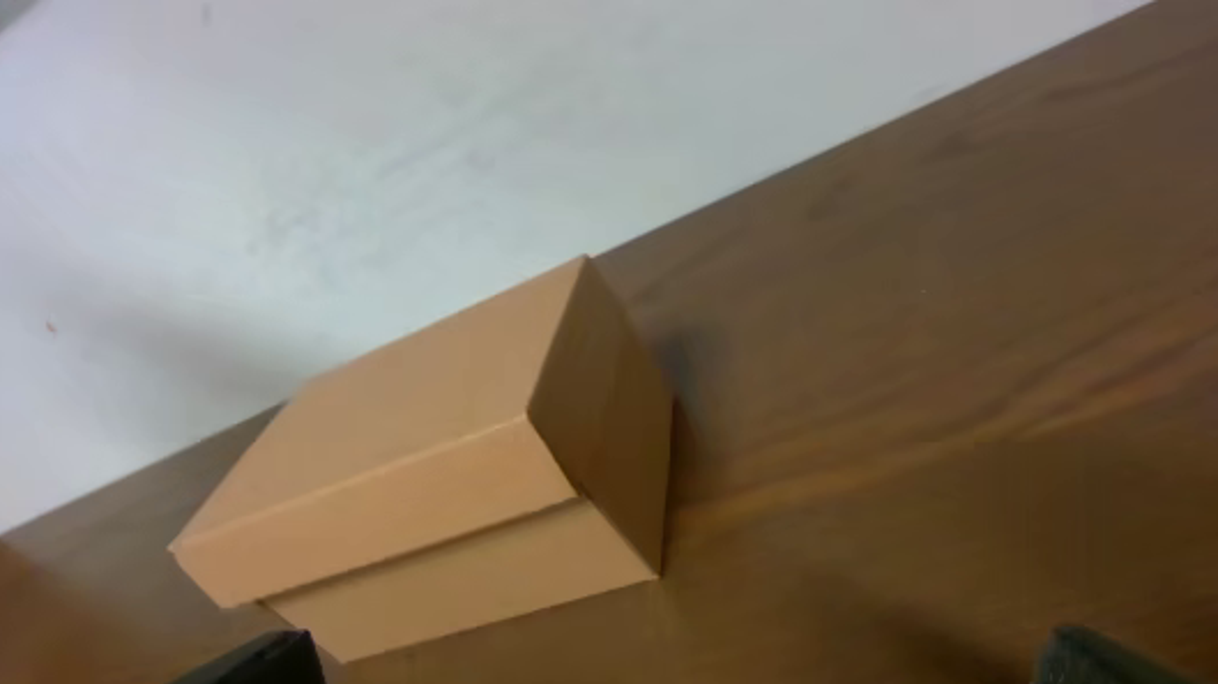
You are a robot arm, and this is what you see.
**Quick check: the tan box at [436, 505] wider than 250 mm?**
no

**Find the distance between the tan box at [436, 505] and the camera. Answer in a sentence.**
In this image, the depth of the tan box at [436, 505] is roughly 294 mm.

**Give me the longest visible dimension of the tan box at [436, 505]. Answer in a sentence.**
The estimated length of the tan box at [436, 505] is 238 mm.

